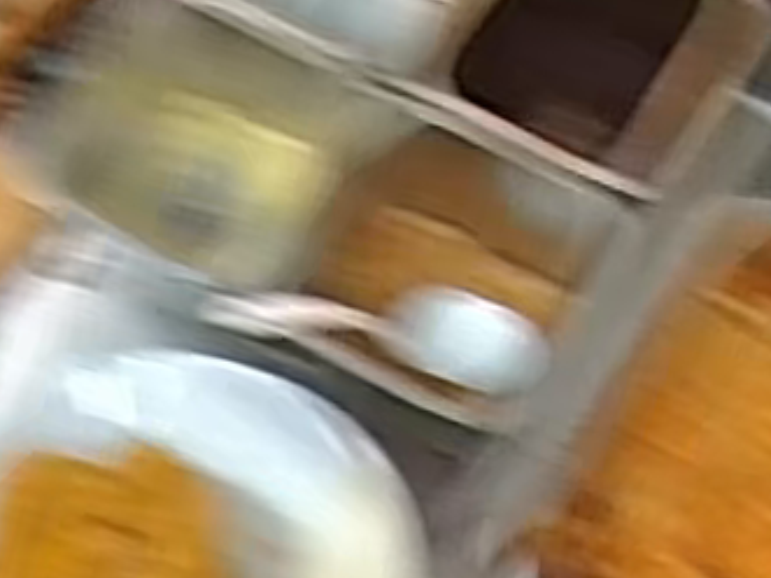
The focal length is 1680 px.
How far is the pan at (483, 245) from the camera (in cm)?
81.0
